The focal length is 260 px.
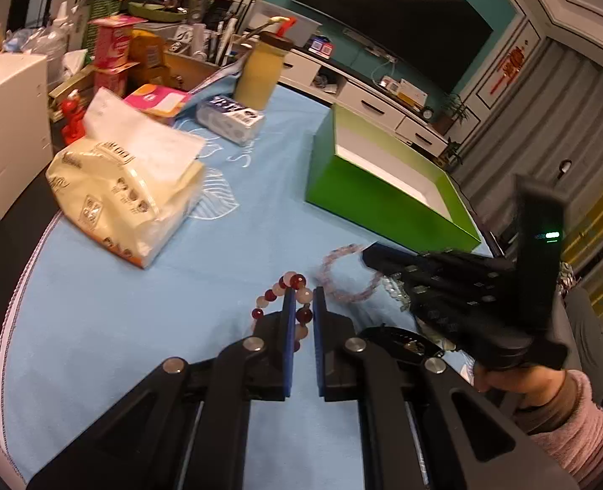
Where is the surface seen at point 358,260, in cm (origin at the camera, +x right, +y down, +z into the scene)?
(6.5, 1.8, 28.9)

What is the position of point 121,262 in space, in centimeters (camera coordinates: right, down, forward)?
(-13.6, 1.6, 16.2)

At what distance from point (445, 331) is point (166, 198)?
200 mm

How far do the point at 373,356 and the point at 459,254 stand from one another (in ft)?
0.551

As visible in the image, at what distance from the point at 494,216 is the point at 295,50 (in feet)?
7.590

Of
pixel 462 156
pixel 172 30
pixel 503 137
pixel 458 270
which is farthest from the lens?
pixel 462 156

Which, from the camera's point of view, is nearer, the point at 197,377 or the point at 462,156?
the point at 197,377

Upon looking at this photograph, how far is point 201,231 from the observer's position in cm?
21.5

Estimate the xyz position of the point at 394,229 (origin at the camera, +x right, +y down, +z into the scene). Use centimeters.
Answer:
(12.3, -1.9, 32.9)

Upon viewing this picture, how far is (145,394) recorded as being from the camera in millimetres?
55

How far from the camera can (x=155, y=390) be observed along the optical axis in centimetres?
5.7

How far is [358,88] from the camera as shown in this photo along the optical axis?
65.53 inches

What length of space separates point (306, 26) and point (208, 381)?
193.5cm

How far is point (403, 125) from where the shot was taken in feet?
6.311

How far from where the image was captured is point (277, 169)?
0.321m

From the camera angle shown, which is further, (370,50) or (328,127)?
(370,50)

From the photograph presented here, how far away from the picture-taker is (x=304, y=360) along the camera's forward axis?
19.0 centimetres

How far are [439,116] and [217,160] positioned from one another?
2.593m

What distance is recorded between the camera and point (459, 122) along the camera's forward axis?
2.132 metres

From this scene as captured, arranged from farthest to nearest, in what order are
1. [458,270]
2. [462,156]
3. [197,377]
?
[462,156], [458,270], [197,377]

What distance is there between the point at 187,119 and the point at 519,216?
366 mm

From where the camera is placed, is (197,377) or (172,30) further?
(172,30)

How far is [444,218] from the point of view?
0.995 ft
